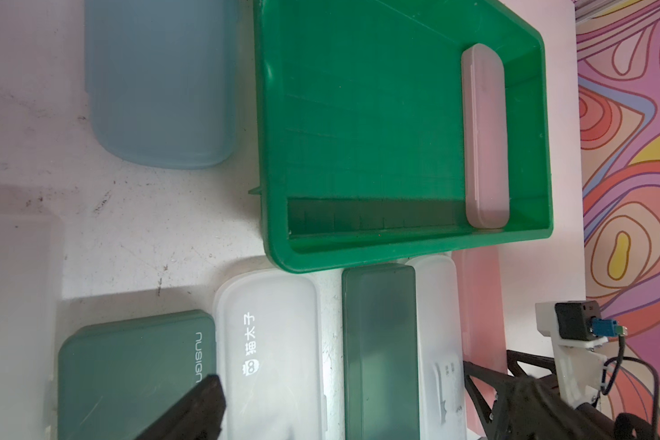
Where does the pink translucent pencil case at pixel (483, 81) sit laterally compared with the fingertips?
Right by 5.7 inches
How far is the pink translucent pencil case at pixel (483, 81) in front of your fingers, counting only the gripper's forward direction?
Roughly 13.6 inches
